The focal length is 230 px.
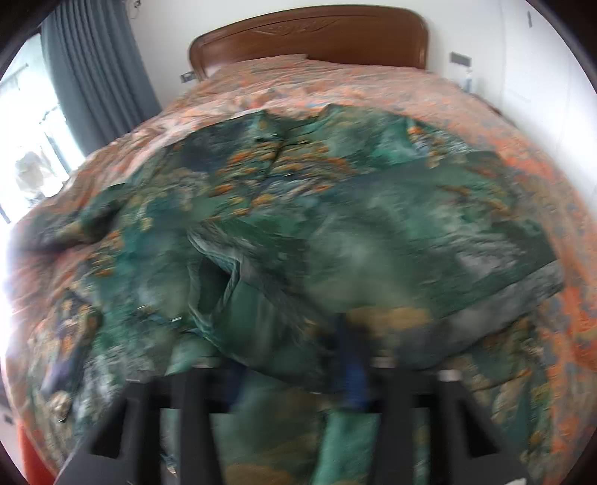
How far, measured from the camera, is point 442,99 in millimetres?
495

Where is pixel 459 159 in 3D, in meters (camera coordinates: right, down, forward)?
(0.205, -0.124, 0.216)

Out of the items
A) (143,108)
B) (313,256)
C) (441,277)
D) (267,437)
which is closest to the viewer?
(267,437)

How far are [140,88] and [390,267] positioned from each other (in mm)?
2564

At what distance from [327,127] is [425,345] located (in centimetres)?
33.4

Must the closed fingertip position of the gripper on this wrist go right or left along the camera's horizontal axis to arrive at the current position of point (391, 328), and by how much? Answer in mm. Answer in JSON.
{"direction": "right", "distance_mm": 52}

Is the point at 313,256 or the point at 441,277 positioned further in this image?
the point at 313,256

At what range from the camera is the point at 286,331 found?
0.111 m

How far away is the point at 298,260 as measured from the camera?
0.498 ft

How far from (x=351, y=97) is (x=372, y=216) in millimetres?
573

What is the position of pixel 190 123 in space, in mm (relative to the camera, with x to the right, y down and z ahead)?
(-339, -440, 607)

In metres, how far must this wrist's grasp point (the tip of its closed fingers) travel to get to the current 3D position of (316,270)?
0.036

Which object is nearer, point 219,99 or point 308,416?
point 308,416

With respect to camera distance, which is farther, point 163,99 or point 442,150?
point 163,99

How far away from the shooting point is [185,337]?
0.137 meters

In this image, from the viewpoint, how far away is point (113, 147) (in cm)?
67.9

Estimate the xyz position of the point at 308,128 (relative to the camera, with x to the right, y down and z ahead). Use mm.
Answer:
(23, -214, 338)

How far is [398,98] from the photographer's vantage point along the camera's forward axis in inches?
20.05

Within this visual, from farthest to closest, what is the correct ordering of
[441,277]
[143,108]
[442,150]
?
[143,108] → [442,150] → [441,277]

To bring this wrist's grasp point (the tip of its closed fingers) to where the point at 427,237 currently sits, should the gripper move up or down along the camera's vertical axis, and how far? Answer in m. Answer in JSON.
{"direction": "up", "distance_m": 0.052}

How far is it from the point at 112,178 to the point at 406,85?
3.544 feet

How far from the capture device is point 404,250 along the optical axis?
0.144m

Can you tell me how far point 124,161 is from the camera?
52.1 centimetres

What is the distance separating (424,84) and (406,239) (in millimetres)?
1057

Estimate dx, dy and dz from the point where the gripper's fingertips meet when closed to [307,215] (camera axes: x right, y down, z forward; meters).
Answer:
(0.009, -0.072, 0.061)

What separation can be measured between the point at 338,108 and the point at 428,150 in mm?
200

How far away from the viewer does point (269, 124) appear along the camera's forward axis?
1.133 feet
